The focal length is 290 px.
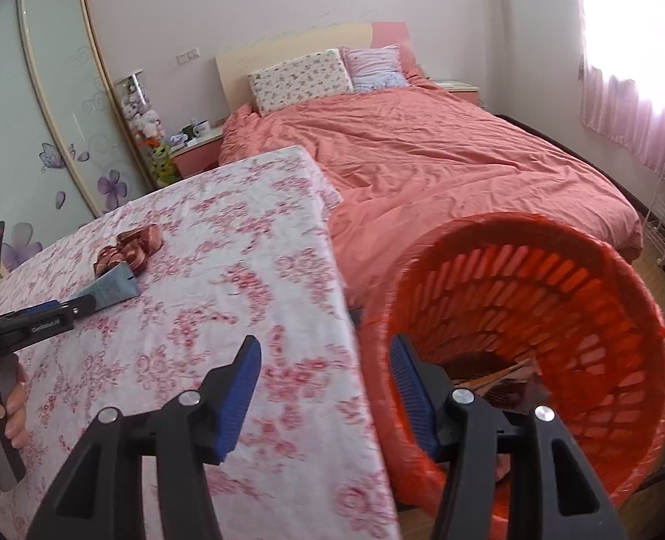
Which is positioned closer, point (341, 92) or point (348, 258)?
point (348, 258)

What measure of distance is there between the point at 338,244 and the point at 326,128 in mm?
939

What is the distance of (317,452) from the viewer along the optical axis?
0.130m

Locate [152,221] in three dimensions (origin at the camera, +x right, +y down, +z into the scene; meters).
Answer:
(-0.250, -0.068, 0.348)

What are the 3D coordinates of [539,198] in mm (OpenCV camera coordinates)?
(570, -198, 637)

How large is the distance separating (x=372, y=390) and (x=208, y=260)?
0.190 metres

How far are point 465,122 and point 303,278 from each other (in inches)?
52.08

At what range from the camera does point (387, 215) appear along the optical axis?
66.9 centimetres

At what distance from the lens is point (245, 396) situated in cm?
9.3

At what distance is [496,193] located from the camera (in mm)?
672

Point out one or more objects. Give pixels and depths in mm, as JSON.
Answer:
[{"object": "tube", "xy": [113, 287], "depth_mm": 228}, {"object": "salmon quilt", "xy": [447, 166], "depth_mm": 843}, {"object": "orange slatted basket", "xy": [565, 294], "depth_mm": 245}]

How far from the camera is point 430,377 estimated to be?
0.088m

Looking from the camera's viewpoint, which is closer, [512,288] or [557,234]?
[557,234]

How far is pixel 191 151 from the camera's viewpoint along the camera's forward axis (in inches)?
67.38

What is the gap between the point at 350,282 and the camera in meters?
0.554

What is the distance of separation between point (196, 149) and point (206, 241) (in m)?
1.814

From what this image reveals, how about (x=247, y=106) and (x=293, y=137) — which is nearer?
(x=293, y=137)

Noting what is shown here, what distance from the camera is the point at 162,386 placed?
167 millimetres
